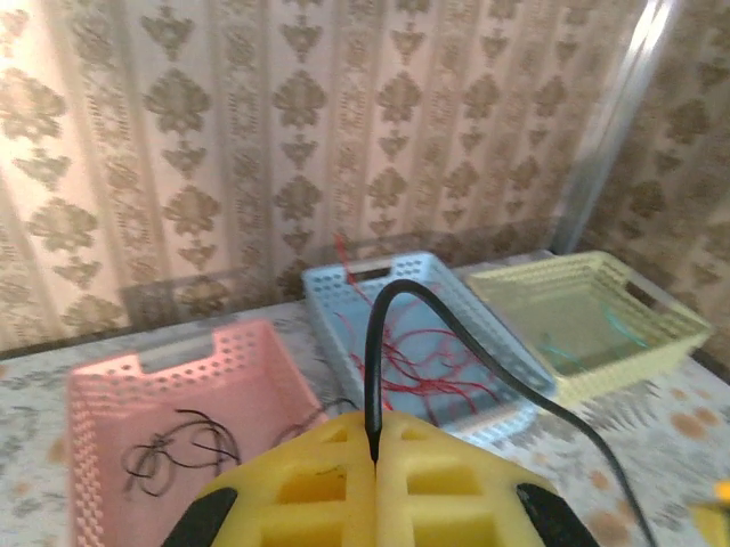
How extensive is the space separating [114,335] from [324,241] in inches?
12.77

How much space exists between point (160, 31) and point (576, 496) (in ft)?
2.141

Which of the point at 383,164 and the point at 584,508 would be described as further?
the point at 383,164

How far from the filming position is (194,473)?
445 mm

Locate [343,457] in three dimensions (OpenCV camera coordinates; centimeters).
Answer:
(-0.4, 3.0, 7.3)

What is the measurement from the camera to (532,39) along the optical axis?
2.101ft

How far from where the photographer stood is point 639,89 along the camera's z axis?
734mm

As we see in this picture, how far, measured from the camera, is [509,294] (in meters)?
0.710

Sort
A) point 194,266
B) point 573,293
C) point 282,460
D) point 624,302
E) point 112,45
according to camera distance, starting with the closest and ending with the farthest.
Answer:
point 282,460, point 112,45, point 194,266, point 624,302, point 573,293

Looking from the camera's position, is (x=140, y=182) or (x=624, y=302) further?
(x=624, y=302)

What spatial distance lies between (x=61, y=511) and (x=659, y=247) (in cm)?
90.5

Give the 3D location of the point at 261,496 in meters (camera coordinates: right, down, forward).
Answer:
(-0.015, 0.031, 0.062)

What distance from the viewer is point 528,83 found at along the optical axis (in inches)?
26.92

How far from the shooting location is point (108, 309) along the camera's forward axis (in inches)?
23.16

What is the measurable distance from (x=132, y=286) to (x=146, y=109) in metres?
0.234

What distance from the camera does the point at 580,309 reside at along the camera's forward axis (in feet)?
2.433

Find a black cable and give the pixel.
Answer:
(457, 331)

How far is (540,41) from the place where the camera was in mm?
649
